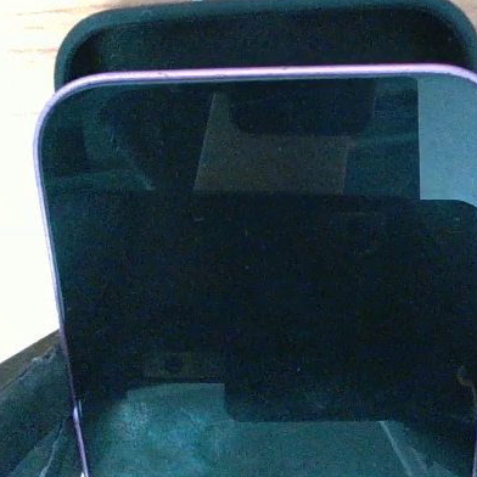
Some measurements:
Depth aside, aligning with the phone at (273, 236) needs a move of 0 centimetres to the left and 3 centimetres up.
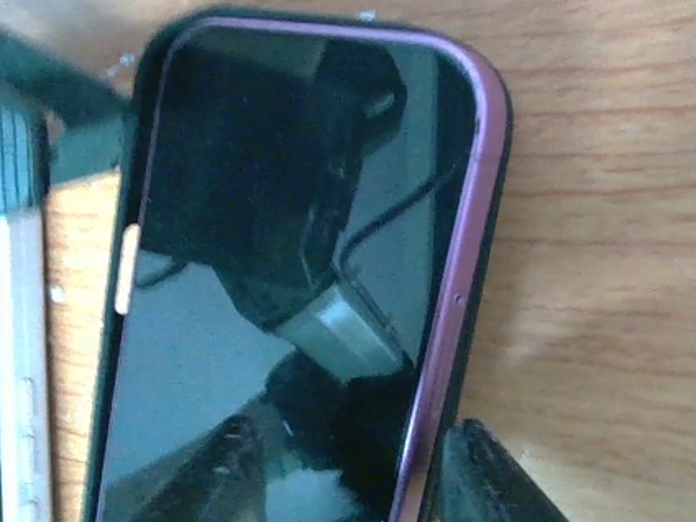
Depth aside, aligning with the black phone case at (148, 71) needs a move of 4 centimetres to the left and 4 centimetres up.
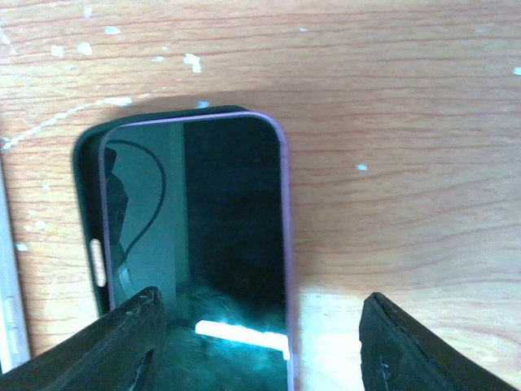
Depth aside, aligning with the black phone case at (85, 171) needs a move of 7 centimetres to the left and 3 centimetres up.
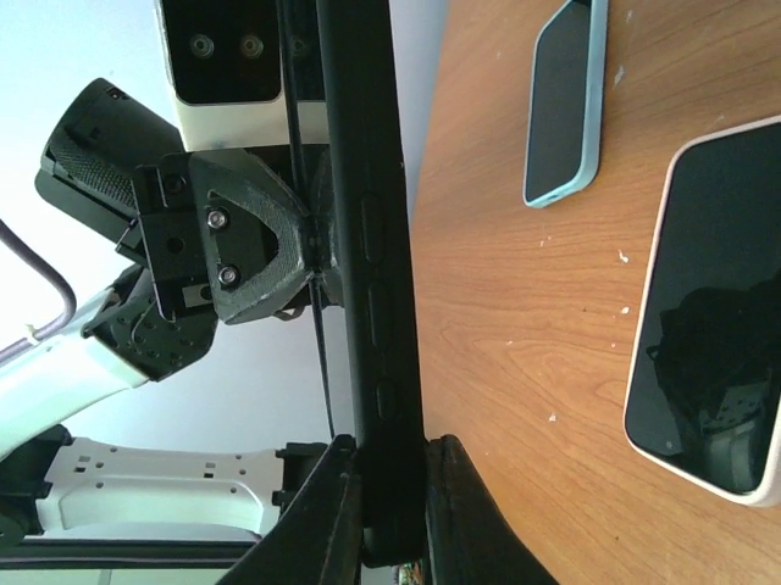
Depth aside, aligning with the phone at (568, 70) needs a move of 12 centimetres to the right and 6 centimetres up.
